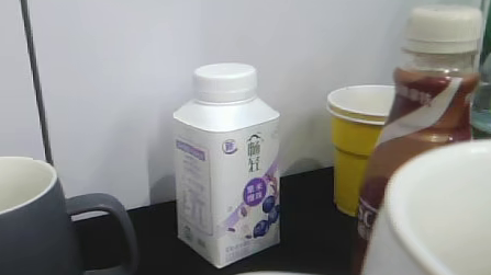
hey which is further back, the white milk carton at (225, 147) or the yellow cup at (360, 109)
The yellow cup.

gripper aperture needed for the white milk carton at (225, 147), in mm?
67 mm.

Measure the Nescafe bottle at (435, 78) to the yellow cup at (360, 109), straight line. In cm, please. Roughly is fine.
14 cm.

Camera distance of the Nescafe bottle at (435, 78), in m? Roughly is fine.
0.25 m.

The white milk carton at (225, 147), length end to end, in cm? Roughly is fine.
13 cm.

